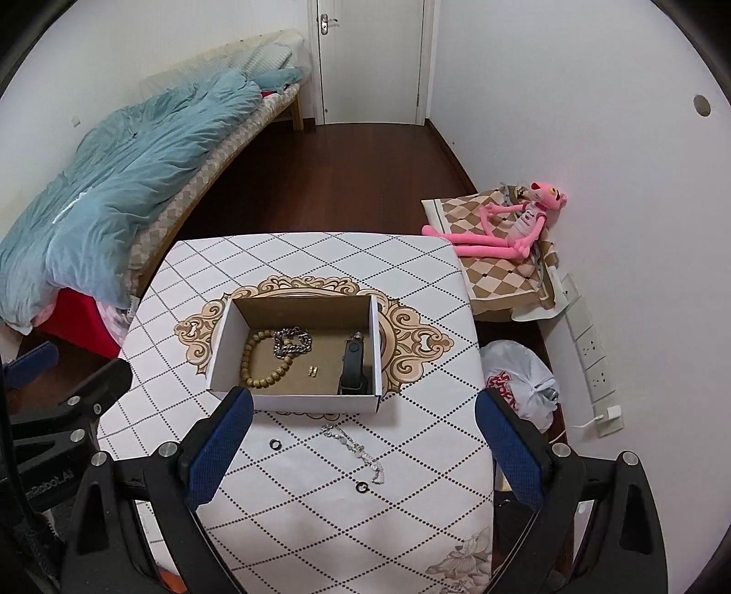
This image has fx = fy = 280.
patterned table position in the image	319,511
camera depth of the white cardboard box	0.269 m.
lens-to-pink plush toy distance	0.743 m.
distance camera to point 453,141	1.473 m.
